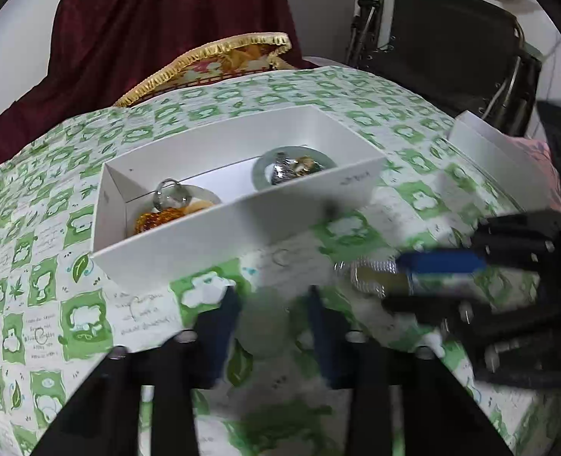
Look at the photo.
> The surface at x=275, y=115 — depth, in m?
0.18 m
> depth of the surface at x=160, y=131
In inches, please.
10 in
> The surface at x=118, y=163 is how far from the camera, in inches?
6 in
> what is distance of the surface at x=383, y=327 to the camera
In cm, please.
11 cm
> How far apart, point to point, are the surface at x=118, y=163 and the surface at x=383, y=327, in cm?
21 cm
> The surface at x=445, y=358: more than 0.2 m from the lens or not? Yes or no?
No
